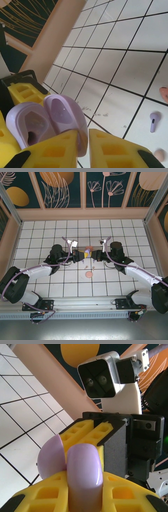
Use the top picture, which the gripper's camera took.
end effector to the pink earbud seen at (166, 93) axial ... 0.136 meters
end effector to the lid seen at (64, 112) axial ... 0.005 meters
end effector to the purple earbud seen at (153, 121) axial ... 0.109 meters
